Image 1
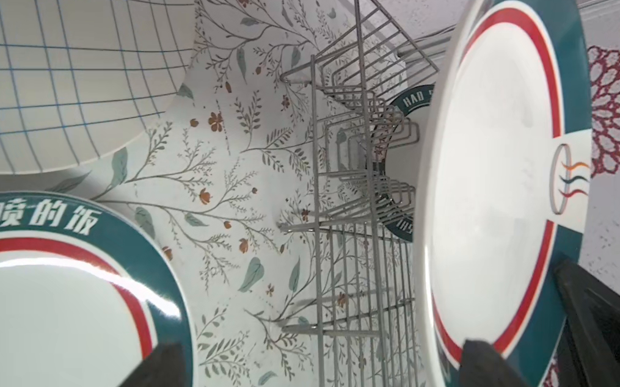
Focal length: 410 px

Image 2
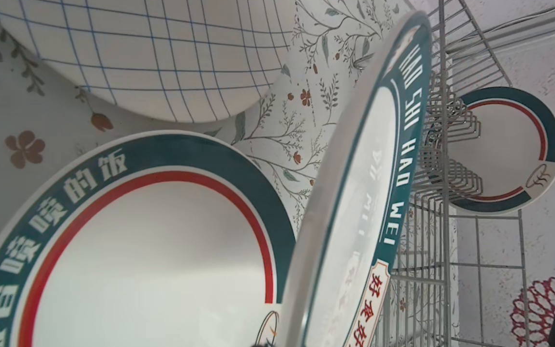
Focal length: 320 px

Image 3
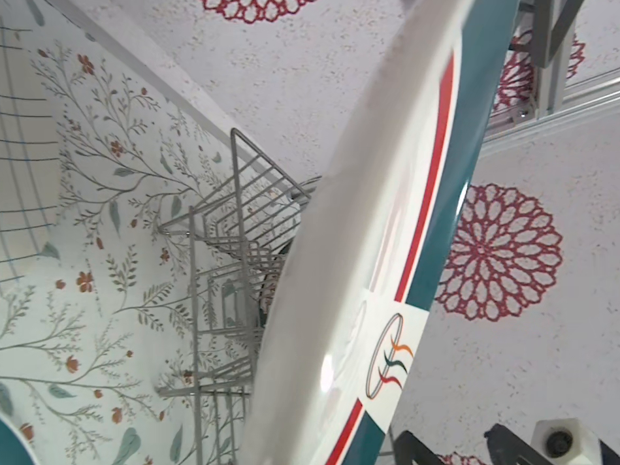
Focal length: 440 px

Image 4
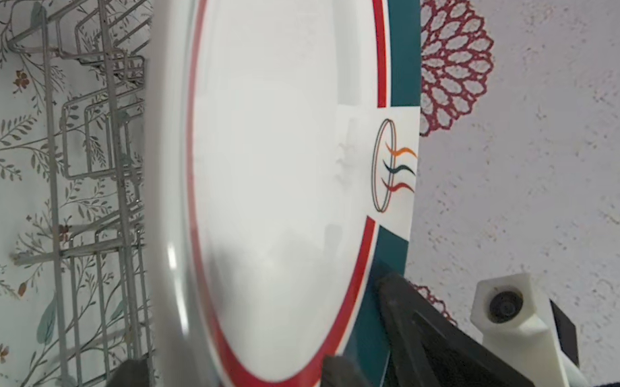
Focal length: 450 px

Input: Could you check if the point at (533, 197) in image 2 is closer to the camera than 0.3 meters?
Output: Nope.
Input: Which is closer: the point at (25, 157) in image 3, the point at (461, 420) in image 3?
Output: The nearer one is the point at (25, 157) in image 3.
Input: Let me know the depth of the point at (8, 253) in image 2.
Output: It's 0.131 meters away.
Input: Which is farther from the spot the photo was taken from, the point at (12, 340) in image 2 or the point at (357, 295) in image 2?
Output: The point at (357, 295) in image 2 is farther.
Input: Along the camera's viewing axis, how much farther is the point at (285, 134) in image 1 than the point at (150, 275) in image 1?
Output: Around 0.160 meters, I think.
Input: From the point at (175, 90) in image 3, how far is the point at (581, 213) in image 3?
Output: roughly 0.592 meters
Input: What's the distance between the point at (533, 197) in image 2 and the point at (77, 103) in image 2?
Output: It comes to 0.515 meters.
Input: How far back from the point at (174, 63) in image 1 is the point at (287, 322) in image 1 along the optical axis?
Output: 0.099 meters, approximately.
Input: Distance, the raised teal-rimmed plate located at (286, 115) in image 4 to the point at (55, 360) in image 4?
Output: The distance is about 0.272 meters.
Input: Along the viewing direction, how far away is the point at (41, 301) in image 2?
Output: 0.151 meters, roughly.
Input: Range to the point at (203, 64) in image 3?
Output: It's 0.533 meters away.
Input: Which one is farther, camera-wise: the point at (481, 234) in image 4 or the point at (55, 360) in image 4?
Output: The farther one is the point at (481, 234) in image 4.
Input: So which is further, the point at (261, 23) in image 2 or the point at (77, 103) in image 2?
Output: The point at (261, 23) in image 2.
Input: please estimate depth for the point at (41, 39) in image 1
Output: Roughly 0.230 meters from the viewpoint.
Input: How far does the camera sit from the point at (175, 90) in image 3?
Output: 0.511 meters.
